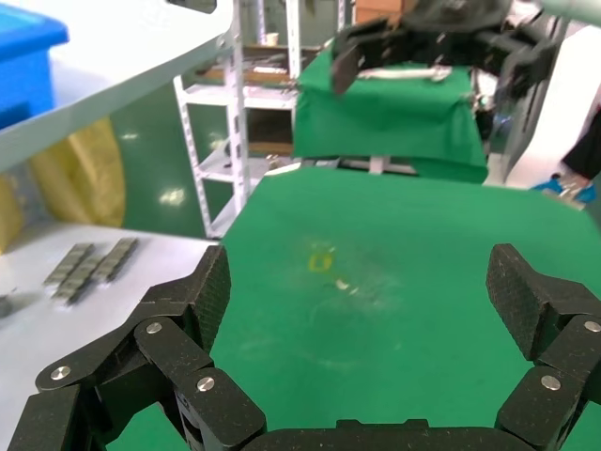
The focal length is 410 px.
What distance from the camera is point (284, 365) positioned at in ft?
1.42

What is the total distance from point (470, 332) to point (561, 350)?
41.0 cm

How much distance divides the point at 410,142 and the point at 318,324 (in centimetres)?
92.8

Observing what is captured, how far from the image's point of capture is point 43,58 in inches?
11.62

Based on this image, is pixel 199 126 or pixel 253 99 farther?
pixel 199 126

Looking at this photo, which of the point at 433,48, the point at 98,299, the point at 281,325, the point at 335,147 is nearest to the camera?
the point at 433,48

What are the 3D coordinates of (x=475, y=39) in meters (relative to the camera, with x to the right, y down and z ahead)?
(0.125, -0.132, 0.283)

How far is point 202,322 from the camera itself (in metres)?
0.12

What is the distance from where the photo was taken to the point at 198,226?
186.7 centimetres

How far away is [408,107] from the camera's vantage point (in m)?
1.20

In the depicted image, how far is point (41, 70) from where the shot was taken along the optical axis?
0.976ft

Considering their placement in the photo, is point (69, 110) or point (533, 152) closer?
point (69, 110)

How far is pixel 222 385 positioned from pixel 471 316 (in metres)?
0.46

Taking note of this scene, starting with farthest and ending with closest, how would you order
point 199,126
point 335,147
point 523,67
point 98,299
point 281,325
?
point 199,126 → point 335,147 → point 98,299 → point 281,325 → point 523,67

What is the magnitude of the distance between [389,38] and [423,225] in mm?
384

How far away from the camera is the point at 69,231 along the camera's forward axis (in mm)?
784

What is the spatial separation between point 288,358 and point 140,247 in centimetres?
42.5

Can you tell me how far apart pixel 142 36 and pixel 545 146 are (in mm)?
1848

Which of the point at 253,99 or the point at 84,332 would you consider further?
the point at 253,99

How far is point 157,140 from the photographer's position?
8.438ft

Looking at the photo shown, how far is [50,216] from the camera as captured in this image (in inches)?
32.32

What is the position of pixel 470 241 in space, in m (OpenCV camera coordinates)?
(0.259, 0.025, 0.602)

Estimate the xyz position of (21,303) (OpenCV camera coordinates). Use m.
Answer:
(-0.416, 0.116, 0.635)
